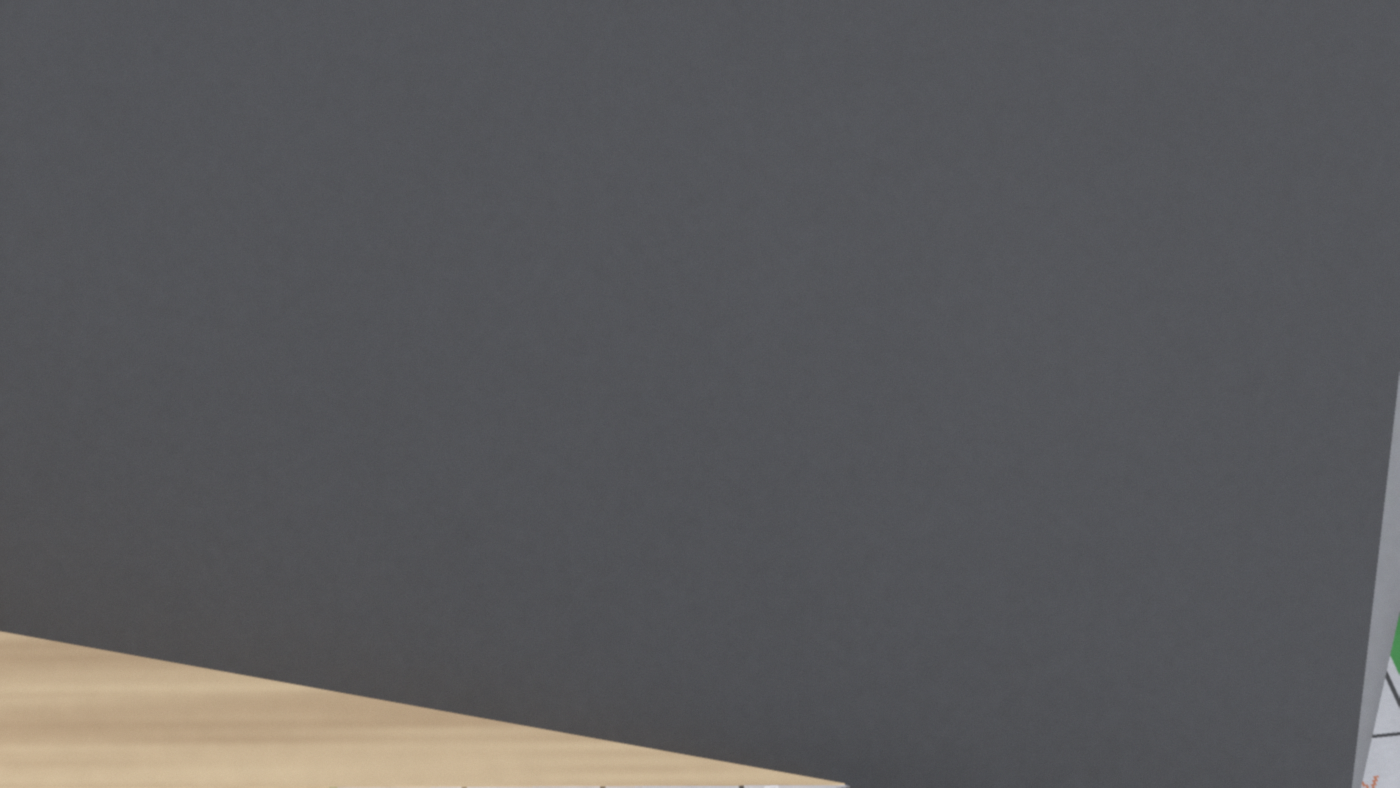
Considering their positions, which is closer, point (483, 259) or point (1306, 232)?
point (1306, 232)

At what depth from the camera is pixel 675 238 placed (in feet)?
1.48

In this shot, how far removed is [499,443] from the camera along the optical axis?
47.8 centimetres

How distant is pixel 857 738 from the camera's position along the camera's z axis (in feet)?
1.60

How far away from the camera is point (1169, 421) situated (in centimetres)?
44.6

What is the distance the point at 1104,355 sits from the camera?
17.46 inches

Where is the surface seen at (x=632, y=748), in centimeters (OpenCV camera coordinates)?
(-0.9, 4.9, 50.0)

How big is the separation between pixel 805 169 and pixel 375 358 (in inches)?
2.73

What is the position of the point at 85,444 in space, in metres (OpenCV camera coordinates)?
(-0.084, 0.007, 0.499)

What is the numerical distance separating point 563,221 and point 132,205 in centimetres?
6.0

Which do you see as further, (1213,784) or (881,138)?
(1213,784)

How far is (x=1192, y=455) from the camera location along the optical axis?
448mm

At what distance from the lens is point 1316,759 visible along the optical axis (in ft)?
1.54

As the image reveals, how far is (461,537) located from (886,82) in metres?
0.10

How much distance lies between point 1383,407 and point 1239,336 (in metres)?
0.02

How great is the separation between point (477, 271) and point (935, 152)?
0.213 feet

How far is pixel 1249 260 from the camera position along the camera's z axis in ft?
1.41

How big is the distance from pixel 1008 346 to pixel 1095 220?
22mm

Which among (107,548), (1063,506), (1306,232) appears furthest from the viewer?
(107,548)

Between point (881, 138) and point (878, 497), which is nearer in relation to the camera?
point (881, 138)

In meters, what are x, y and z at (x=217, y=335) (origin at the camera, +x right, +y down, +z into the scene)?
(-0.064, -0.008, 0.482)

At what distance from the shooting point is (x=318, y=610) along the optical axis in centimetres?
50.4

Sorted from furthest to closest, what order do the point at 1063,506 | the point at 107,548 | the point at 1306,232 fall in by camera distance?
the point at 107,548 > the point at 1063,506 > the point at 1306,232
